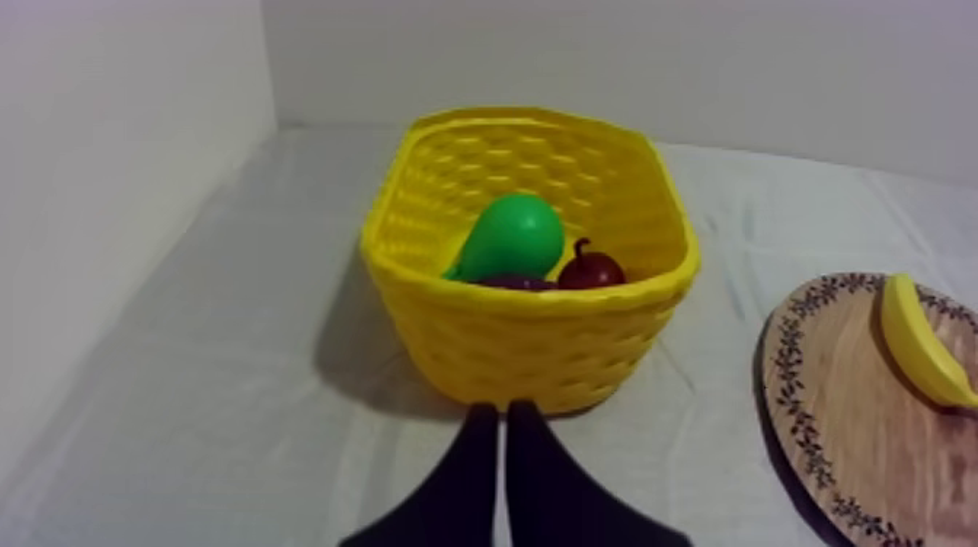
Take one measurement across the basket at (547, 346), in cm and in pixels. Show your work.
True size ~ 17.9 cm
Opposite edges: (365, 225), (683, 295)
Apparent size = sqrt((683 - 365)**2 + (295 - 225)**2) = 326 px
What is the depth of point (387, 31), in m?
0.625
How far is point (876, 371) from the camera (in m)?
0.344
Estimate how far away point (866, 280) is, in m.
0.426
